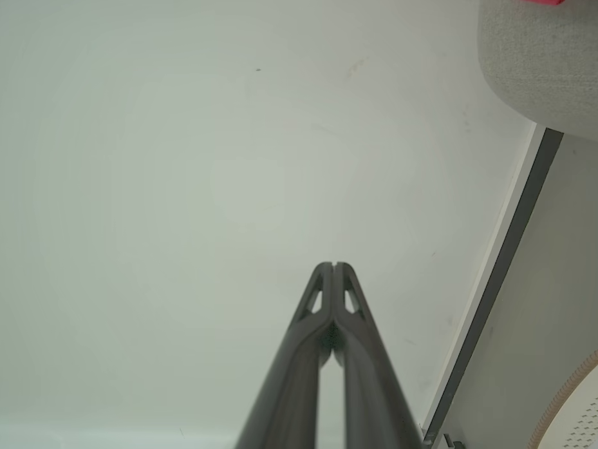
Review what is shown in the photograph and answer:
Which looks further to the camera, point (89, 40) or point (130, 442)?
point (130, 442)

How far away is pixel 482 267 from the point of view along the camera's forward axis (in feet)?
2.295

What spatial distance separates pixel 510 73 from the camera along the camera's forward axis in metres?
0.277

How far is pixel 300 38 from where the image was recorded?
544mm

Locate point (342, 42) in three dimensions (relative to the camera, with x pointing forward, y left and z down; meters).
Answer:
(0.541, -0.074, -0.303)

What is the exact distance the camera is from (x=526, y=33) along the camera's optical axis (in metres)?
0.236

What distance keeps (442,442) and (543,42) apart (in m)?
0.967

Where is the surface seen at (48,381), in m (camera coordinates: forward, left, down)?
(0.919, 0.714, 0.448)

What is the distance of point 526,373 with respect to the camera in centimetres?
60.2

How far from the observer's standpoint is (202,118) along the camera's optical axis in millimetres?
608

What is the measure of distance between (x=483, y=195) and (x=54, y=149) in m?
0.847

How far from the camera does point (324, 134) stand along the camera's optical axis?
1.982 feet

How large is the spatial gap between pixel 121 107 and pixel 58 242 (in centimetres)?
33.9

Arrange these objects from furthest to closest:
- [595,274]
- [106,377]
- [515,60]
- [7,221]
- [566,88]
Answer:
1. [106,377]
2. [7,221]
3. [595,274]
4. [515,60]
5. [566,88]

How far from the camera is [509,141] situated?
581mm

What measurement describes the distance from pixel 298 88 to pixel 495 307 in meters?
0.692

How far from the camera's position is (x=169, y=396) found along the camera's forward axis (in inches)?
36.97

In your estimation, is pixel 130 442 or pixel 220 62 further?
pixel 130 442

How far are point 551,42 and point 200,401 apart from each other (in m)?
1.102

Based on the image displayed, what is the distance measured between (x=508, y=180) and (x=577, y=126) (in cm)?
41.6

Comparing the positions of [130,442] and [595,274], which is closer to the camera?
[595,274]

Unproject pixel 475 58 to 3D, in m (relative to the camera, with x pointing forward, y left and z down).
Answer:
(0.531, -0.306, -0.290)

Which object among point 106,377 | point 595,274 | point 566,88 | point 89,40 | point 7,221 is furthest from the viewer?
point 106,377
